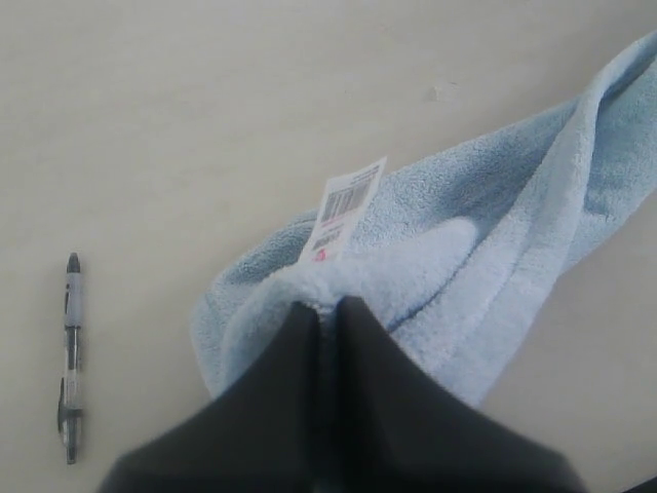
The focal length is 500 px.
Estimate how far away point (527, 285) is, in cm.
28.9
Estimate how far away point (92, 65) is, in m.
0.46
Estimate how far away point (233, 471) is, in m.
0.05
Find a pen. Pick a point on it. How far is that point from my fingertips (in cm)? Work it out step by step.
Where the fingertips would meet: at (333, 358), depth ≈ 12.0 cm
Pen: at (69, 410), depth ≈ 33.0 cm
Ahead = object depth − fingertip depth = 33.0 − 12.0 = 21.0 cm
Right of the fingertips ≈ -16.8 cm
Down from the fingertips ≈ 8.9 cm
Total distance = √(ahead² + right² + down²) = √(21.0² + (-16.8)² + 8.9²) = 28.3 cm
